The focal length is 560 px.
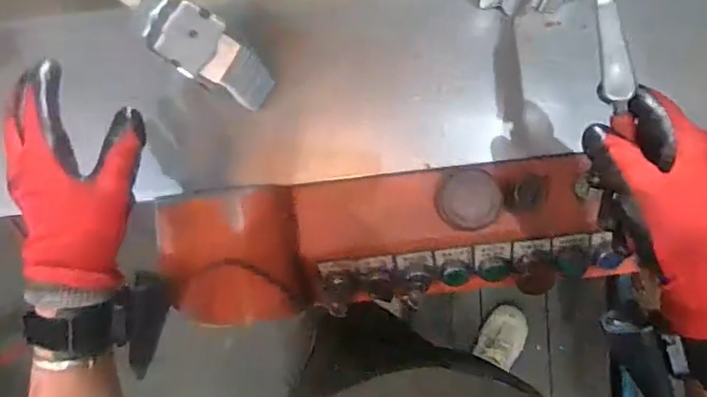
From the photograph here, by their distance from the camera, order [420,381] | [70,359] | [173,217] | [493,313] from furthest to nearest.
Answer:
[493,313], [173,217], [420,381], [70,359]

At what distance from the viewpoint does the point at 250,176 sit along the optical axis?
56.8cm

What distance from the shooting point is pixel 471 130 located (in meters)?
0.54

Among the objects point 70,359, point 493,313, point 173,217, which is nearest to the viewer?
point 70,359

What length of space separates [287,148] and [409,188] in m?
0.13

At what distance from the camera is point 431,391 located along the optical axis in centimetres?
42.7

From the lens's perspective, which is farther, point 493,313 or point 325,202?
point 493,313

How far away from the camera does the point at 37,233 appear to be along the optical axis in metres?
0.40

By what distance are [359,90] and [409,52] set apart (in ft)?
0.21

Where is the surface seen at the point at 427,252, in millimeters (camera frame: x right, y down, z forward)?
(76, 55, 561)

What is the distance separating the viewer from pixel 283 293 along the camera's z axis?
55.3 centimetres

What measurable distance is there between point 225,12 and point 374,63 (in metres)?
0.15

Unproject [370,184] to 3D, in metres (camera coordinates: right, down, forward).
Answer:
(0.017, -0.014, 0.548)

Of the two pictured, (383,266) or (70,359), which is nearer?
(70,359)

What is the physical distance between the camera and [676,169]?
0.31 metres

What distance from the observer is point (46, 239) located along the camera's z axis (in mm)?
401

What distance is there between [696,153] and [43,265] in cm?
42.9

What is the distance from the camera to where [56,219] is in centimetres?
40.0

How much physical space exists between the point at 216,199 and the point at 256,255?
0.07 metres

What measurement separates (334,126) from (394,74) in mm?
81

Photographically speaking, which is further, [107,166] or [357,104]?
[357,104]

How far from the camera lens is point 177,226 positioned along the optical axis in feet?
1.76

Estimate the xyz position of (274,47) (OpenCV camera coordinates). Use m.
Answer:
(-0.078, -0.149, 0.558)
